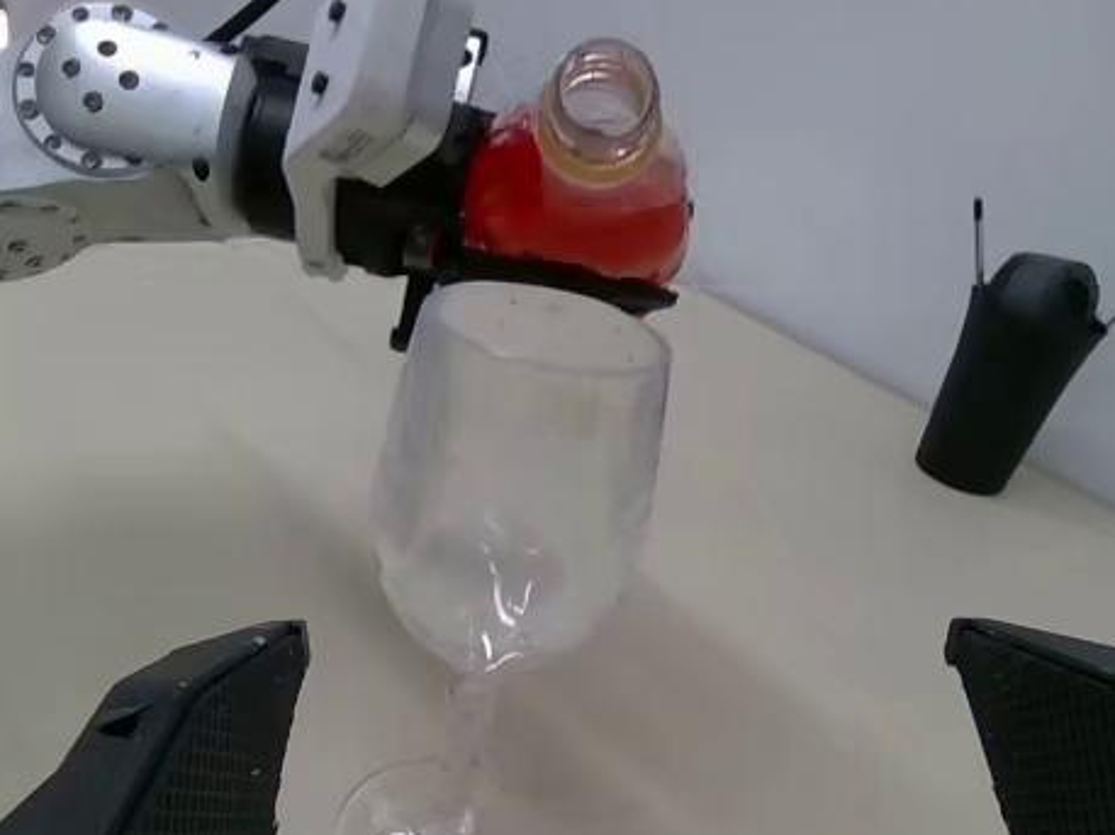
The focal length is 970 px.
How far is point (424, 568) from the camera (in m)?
0.233
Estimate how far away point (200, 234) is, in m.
0.320
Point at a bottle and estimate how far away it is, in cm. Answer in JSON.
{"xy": [578, 181], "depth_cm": 25.6}
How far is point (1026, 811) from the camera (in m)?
0.090
